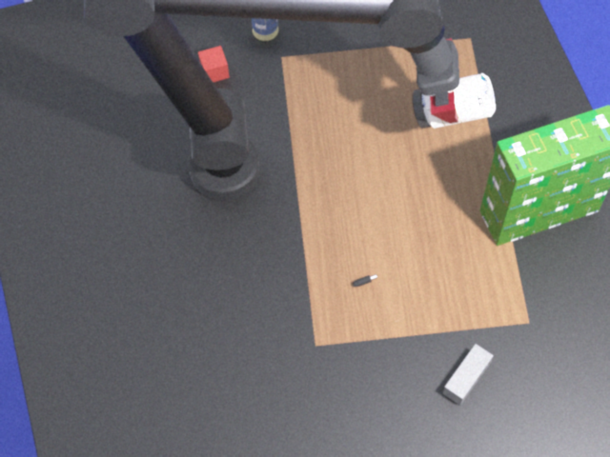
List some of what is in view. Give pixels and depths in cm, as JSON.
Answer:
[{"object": "block", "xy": [468, 374], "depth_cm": 160.3}, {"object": "box", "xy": [548, 176], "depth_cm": 156.2}]

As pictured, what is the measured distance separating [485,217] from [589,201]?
153 mm

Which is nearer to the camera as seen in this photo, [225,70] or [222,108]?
[222,108]

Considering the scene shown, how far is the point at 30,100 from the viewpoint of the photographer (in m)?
1.852

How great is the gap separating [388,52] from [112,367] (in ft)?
2.216

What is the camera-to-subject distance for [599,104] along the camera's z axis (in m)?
2.704

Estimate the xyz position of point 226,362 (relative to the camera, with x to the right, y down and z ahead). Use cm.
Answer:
(-11.2, 19.1, 165.0)

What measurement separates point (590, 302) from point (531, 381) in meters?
0.153

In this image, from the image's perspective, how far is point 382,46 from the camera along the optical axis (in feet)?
6.185

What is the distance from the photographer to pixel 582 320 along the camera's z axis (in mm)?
1667

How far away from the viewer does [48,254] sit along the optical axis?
1.731 meters

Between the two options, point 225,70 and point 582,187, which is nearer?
point 582,187

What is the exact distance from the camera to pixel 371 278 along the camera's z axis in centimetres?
169.4

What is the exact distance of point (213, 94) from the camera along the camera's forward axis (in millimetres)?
1574

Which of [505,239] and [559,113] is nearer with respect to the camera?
[505,239]

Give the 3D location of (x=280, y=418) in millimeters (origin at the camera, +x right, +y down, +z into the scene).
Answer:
(-34, 265, 1612)

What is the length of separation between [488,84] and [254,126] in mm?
384

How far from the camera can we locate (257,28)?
1868 millimetres
